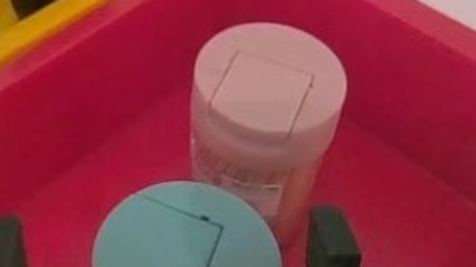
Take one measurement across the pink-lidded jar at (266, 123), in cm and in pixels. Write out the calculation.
True span ≈ 4.7 cm
Opposite edges: (191, 91), (326, 149)
Span in the image = √((326 − 191)² + (149 − 91)²) = 147 px
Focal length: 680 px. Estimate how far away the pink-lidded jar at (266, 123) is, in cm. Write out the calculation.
Distance from the camera = focal length × true span ÷ span in the image = 680 × 4.7 ÷ 147 = 21.7 cm
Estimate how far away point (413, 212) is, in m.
0.27
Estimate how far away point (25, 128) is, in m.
0.25
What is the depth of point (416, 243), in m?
0.26
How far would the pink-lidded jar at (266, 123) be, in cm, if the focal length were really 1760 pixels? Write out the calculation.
Distance from the camera = focal length × true span ÷ span in the image = 1760 × 4.7 ÷ 147 = 56.3 cm
